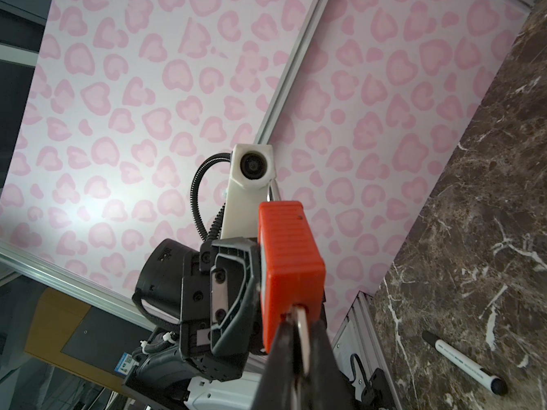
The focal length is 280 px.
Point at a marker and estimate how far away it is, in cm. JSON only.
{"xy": [490, 381], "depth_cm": 30.2}
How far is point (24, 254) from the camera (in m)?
0.699
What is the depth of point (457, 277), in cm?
43.1
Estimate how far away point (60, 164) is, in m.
0.674
